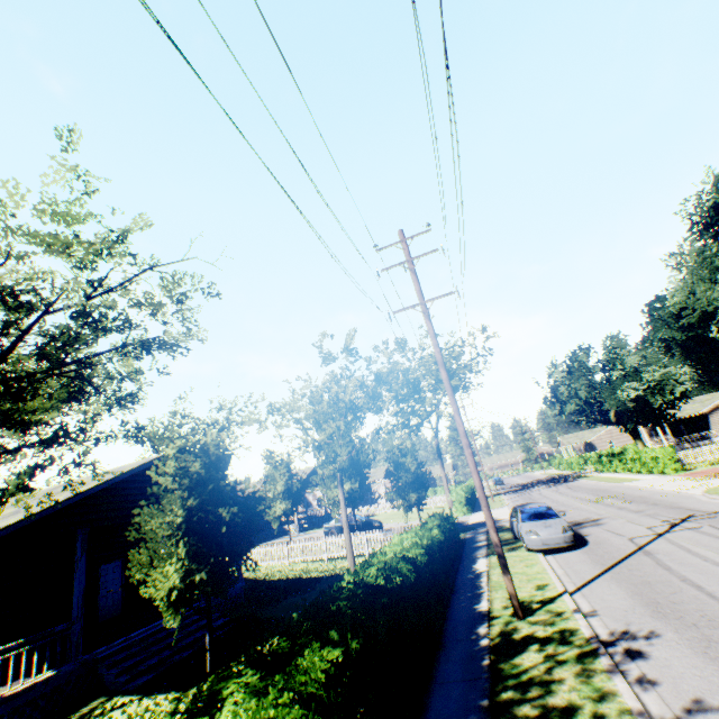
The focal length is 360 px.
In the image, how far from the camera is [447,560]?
46.1 ft

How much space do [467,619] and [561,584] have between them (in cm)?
315

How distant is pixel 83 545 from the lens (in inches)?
433

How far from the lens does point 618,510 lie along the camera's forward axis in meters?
19.6

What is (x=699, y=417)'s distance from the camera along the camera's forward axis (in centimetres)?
4844

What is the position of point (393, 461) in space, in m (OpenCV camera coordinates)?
(2.33, 6.92, 24.48)

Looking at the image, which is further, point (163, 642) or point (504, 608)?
point (163, 642)

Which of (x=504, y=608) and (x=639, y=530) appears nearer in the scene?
(x=504, y=608)

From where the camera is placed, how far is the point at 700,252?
5734cm

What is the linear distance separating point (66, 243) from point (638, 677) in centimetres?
1081

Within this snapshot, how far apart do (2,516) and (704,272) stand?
8003 centimetres

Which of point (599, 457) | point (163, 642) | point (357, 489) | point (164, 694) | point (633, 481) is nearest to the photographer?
point (164, 694)

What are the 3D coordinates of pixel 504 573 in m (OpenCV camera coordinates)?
(3.66, 5.38, 9.04)

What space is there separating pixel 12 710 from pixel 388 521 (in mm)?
29611

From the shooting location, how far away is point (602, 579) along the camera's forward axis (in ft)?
34.2

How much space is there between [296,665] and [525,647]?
17.8ft

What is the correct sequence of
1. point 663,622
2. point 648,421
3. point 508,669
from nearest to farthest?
point 508,669
point 663,622
point 648,421

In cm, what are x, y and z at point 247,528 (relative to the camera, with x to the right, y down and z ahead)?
(-322, 487, 1036)

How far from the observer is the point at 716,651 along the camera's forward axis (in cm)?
611

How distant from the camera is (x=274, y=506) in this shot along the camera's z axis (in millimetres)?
25688

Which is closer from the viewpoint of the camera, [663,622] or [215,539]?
[663,622]

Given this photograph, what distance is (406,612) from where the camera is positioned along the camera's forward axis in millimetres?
7543

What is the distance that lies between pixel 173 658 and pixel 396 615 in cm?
880
